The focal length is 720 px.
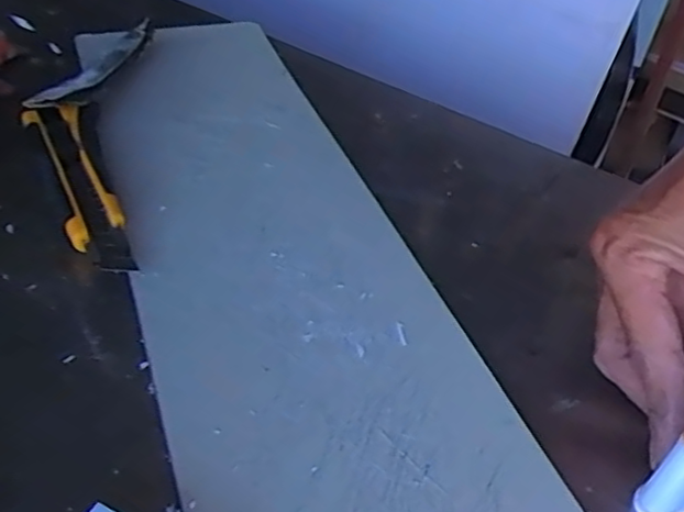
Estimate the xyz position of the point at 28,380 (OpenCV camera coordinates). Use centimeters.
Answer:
(-12.9, 5.1, 29.8)

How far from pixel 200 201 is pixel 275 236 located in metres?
0.050

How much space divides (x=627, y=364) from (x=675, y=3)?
111.1 cm

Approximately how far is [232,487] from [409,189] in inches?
8.56

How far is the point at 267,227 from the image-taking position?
382 millimetres

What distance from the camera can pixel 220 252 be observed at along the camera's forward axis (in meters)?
0.358

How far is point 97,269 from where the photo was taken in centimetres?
33.8

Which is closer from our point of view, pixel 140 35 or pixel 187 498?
pixel 187 498

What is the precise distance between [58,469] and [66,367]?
50 millimetres

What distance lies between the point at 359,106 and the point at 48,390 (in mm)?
289

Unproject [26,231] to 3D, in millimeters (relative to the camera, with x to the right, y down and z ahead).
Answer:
(-160, -13, 368)

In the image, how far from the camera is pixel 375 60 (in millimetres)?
1615

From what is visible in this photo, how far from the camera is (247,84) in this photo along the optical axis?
500 mm

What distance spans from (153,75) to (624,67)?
868 mm

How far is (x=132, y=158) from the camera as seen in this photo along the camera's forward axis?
405 millimetres

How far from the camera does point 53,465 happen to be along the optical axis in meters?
0.269

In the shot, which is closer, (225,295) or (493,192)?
(225,295)

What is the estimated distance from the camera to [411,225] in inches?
15.51

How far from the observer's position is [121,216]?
0.356 meters

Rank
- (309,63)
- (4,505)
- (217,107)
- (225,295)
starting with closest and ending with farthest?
(4,505) < (225,295) < (217,107) < (309,63)

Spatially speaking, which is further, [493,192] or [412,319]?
[493,192]

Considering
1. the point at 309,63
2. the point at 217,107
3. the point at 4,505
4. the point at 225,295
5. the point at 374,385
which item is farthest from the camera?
the point at 309,63

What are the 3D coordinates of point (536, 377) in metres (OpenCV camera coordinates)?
(0.087, 0.054, 0.324)
